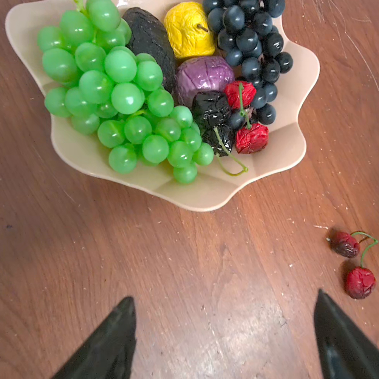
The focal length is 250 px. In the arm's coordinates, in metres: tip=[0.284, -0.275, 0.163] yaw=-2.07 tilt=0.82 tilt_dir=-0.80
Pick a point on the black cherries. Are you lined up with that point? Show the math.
Black cherries: pixel (211, 114)
Spot straight below the gripper: (173, 271)
Error right in the image ≈ 0.015 m
Error up in the image ≈ 0.116 m
Image right, in the arm's axes = (cos(yaw), sin(yaw)) = (cos(-2.07), sin(-2.07)) = (-0.479, -0.878)
Image up, in the arm's axes = (-sin(yaw), cos(yaw)) = (0.878, -0.479)
Move = error right × image right + error up × image up = 0.015 × (-0.479, -0.878) + 0.116 × (0.878, -0.479) = (0.095, -0.069) m
New position = tip + move = (0.284, -0.275) + (0.095, -0.069) = (0.379, -0.344) m
Distance to move = √(0.095² + (-0.069)²) = 0.117 m
Lined up (within 0.02 m)? 0.117 ≥ 0.02, so no
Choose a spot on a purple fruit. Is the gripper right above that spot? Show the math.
Purple fruit: pixel (204, 77)
Spot straight below the gripper: (173, 271)
Error right in the image ≈ 0.010 m
Error up in the image ≈ 0.151 m
Image right, in the arm's axes = (cos(yaw), sin(yaw)) = (cos(-2.07), sin(-2.07)) = (-0.479, -0.878)
Image up, in the arm's axes = (-sin(yaw), cos(yaw)) = (0.878, -0.479)
Move = error right × image right + error up × image up = 0.010 × (-0.479, -0.878) + 0.151 × (0.878, -0.479) = (0.128, -0.081) m
New position = tip + move = (0.284, -0.275) + (0.128, -0.081) = (0.412, -0.356) m
Distance to move = √(0.128² + (-0.081)²) = 0.151 m
Lined up (within 0.02 m)? 0.151 ≥ 0.02, so no
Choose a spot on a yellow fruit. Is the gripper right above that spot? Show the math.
Yellow fruit: pixel (188, 29)
Spot straight below the gripper: (173, 271)
Error right in the image ≈ -0.007 m (measured parallel to the ground, though from here the point appears right of the landing spot)
Error up in the image ≈ 0.194 m
Image right, in the arm's axes = (cos(yaw), sin(yaw)) = (cos(-2.07), sin(-2.07)) = (-0.479, -0.878)
Image up, in the arm's axes = (-sin(yaw), cos(yaw)) = (0.878, -0.479)
Move = error right × image right + error up × image up = -0.007 × (-0.479, -0.878) + 0.194 × (0.878, -0.479) = (0.174, -0.087) m
New position = tip + move = (0.284, -0.275) + (0.174, -0.087) = (0.458, -0.362) m
Distance to move = √(0.174² + (-0.087)²) = 0.195 m
Lined up (within 0.02 m)? 0.195 ≥ 0.02, so no
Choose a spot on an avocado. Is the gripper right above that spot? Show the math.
Avocado: pixel (149, 39)
Spot straight below the gripper: (173, 271)
Error right in the image ≈ -0.038 m
Error up in the image ≈ 0.173 m
Image right, in the arm's axes = (cos(yaw), sin(yaw)) = (cos(-2.07), sin(-2.07)) = (-0.479, -0.878)
Image up, in the arm's axes = (-sin(yaw), cos(yaw)) = (0.878, -0.479)
Move = error right × image right + error up × image up = -0.038 × (-0.479, -0.878) + 0.173 × (0.878, -0.479) = (0.170, -0.050) m
New position = tip + move = (0.284, -0.275) + (0.170, -0.050) = (0.454, -0.325) m
Distance to move = √(0.170² + (-0.050)²) = 0.177 m
Lined up (within 0.02 m)? 0.177 ≥ 0.02, so no
